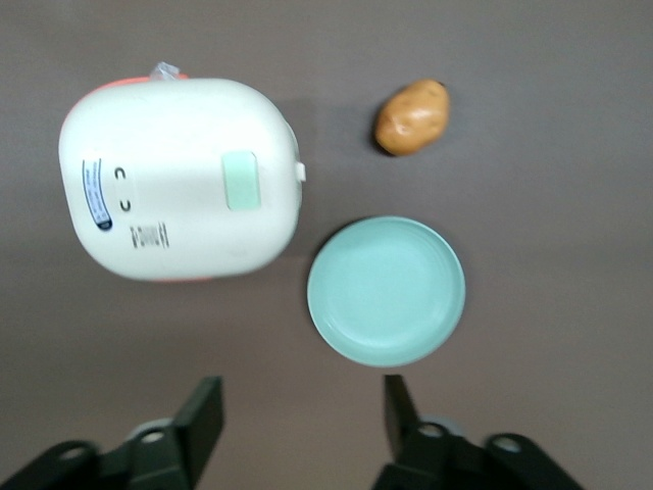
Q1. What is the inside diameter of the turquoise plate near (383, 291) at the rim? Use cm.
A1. 18.7

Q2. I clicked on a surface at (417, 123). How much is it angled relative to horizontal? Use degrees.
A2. 8

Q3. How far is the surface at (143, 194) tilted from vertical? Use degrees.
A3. 88

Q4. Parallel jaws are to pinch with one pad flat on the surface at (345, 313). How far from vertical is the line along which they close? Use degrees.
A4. 4

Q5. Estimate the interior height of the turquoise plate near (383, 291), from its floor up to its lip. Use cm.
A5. 1.5

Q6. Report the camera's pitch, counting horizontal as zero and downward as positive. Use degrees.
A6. 79

